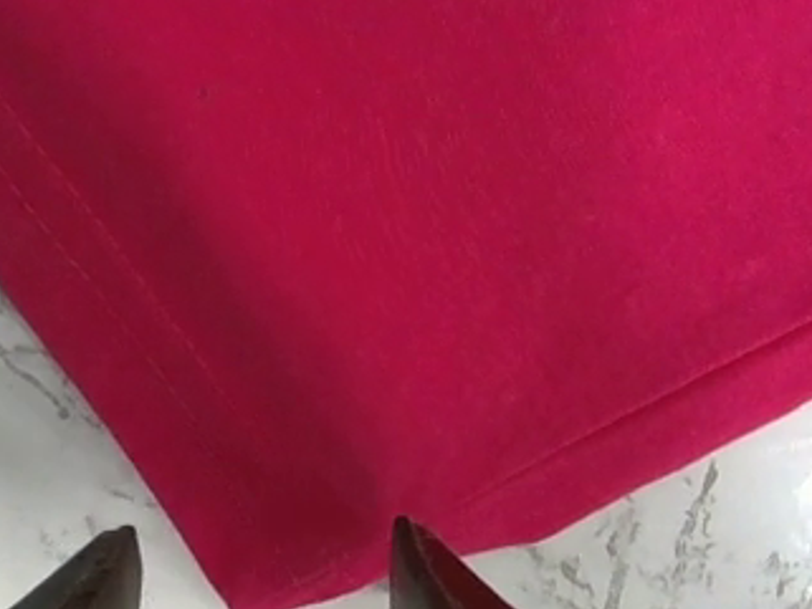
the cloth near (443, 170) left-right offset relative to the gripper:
right 26 mm
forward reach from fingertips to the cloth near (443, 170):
35 mm
